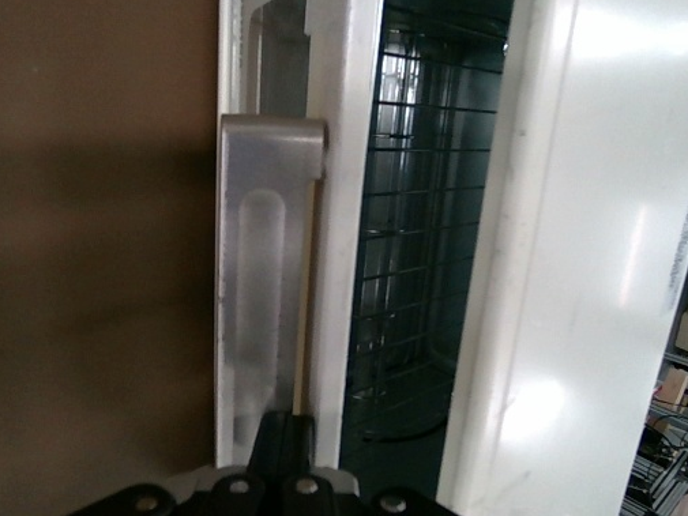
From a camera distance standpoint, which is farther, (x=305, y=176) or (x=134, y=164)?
(x=134, y=164)

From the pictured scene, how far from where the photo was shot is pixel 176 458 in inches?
13.86

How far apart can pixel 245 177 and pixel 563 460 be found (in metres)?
0.200

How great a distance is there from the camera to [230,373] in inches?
6.17

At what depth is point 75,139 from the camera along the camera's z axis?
0.258m

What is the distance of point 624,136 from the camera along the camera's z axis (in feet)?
0.631

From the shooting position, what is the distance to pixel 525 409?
197 millimetres

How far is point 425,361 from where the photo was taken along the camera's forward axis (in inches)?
16.82

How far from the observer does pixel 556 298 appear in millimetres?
190

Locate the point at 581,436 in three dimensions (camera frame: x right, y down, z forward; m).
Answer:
(0.111, 0.084, 0.250)

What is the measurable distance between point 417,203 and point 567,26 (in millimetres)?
227

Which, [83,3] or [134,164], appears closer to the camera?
[83,3]

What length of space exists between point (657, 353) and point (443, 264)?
0.156 meters

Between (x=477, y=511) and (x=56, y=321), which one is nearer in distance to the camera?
(x=477, y=511)

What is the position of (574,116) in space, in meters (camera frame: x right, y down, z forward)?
(0.071, -0.044, 0.164)

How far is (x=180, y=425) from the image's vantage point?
0.348 meters

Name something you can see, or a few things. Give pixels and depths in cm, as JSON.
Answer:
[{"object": "oven door", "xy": [293, 200], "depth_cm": 13.5}]

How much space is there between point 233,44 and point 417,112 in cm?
13.2
